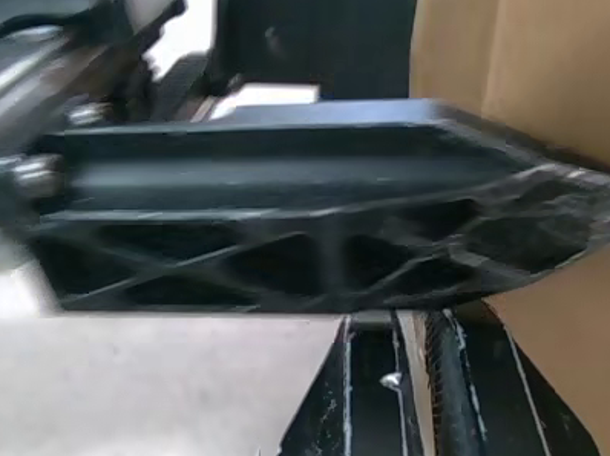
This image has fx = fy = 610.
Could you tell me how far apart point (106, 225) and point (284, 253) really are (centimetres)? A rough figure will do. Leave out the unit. 2
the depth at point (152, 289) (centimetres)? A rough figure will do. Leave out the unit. 7
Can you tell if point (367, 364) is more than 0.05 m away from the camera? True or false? true
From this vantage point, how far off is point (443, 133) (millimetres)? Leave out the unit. 68
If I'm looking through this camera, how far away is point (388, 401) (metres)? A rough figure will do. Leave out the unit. 0.07
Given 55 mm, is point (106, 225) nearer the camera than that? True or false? false
